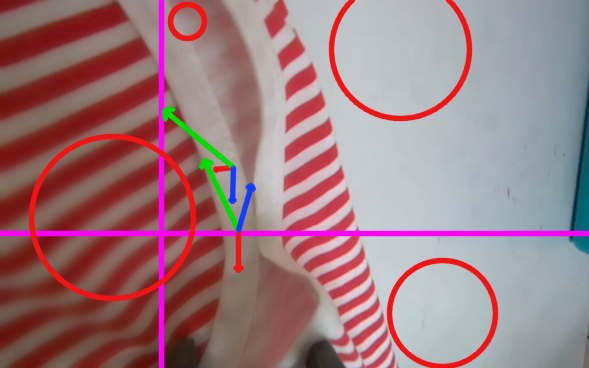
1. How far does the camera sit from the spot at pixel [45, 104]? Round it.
The z-distance from the camera to the spot at pixel [45, 104] is 0.06 metres.
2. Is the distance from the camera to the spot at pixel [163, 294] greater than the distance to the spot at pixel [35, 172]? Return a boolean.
true
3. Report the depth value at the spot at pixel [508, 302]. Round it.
The spot at pixel [508, 302] has a depth from the camera of 0.28 metres.
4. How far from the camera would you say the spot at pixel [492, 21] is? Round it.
Looking through the camera, the spot at pixel [492, 21] is about 0.20 metres away.
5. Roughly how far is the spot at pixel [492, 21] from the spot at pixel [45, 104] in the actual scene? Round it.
The Euclidean distance from the spot at pixel [492, 21] to the spot at pixel [45, 104] measures 0.24 metres.
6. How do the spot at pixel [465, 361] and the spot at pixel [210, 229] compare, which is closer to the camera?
Between the spot at pixel [465, 361] and the spot at pixel [210, 229], the lens is nearest to the spot at pixel [210, 229].
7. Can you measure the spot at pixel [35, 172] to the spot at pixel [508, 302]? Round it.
Between the spot at pixel [35, 172] and the spot at pixel [508, 302], the distance is 0.34 metres.
